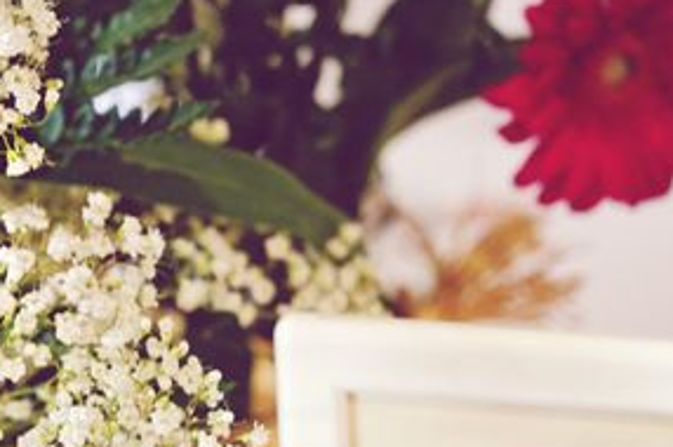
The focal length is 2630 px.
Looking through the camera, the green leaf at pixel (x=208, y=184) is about 85.3 centimeters away.
